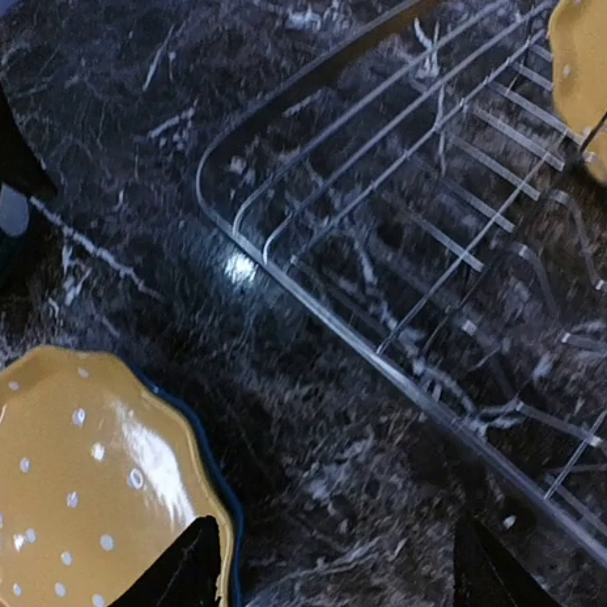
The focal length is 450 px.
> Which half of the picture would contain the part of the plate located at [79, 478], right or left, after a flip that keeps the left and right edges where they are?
Left.
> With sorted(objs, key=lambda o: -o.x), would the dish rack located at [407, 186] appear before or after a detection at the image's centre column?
Before.
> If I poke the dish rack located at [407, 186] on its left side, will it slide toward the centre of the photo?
No.
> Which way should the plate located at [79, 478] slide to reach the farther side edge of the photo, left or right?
Right.
